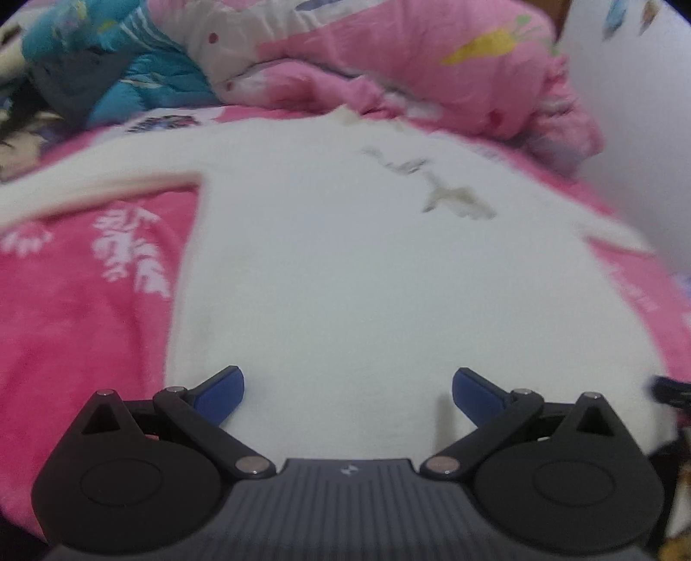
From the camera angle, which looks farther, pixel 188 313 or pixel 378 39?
pixel 378 39

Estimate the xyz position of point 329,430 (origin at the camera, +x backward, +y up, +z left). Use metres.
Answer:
(-0.138, -0.061, 0.009)

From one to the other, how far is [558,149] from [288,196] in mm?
713

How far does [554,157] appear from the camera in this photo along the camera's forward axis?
629 mm

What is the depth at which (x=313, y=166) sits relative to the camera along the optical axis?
0.329 metres

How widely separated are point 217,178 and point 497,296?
26.4 cm

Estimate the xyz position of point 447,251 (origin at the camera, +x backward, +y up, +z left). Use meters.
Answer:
(-0.260, 0.037, -0.082)

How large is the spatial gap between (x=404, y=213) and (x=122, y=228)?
0.825ft

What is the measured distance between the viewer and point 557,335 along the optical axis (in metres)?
0.212

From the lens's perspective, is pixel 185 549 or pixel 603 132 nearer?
pixel 185 549

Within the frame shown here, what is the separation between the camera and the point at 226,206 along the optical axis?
9.51 inches

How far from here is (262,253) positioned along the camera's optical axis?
212 mm

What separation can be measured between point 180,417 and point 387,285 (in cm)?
16.3

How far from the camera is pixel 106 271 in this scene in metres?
0.183

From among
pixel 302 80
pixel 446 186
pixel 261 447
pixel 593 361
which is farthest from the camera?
pixel 302 80

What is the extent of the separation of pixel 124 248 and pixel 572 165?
881mm

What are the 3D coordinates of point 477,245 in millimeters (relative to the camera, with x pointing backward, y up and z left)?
(-280, 47, -118)

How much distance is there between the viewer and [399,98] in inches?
23.11

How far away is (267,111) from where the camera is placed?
1.582 ft

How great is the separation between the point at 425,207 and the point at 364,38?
430 mm

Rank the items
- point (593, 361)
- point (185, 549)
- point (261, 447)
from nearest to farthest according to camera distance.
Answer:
point (185, 549)
point (261, 447)
point (593, 361)

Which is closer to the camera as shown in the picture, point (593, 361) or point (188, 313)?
point (188, 313)

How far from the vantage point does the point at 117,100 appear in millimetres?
375
